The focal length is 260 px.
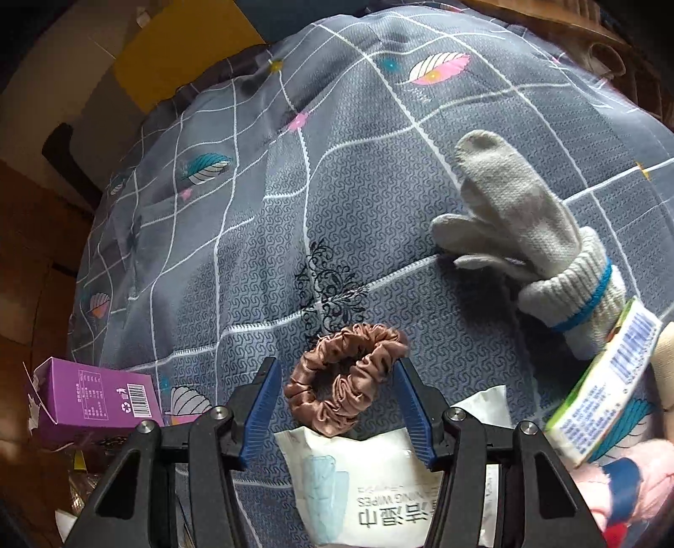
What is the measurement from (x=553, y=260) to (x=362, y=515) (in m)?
0.134

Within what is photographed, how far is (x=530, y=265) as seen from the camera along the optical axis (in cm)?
9.3

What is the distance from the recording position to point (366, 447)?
0.323 ft

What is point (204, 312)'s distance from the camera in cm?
20.0

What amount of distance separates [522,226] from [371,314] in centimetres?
9.3

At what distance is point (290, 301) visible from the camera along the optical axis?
165 millimetres

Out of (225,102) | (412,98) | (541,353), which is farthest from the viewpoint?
(225,102)

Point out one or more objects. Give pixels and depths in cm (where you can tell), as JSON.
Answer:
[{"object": "tissue pack", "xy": [607, 388]}, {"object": "grey-white knitted glove", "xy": [531, 236], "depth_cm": 8.6}, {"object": "brown satin scrunchie", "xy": [343, 375], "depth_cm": 12.3}, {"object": "purple box", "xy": [93, 396]}, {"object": "grey checked quilt", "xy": [295, 190], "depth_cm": 19.4}, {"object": "white wipes packet", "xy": [379, 485], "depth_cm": 8.5}]

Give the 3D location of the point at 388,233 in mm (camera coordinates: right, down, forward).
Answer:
(32, -37, 153)

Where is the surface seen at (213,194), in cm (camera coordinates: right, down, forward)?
(-15.0, -12.5, 27.9)

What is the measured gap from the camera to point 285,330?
0.161 meters

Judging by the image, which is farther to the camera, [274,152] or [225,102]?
[225,102]

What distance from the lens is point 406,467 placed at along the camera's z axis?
0.086 m

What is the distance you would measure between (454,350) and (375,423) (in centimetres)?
5.7

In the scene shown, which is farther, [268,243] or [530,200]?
[268,243]

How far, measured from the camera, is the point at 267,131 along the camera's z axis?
276 millimetres

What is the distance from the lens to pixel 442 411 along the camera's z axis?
7.4cm

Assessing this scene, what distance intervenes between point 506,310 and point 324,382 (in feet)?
0.342
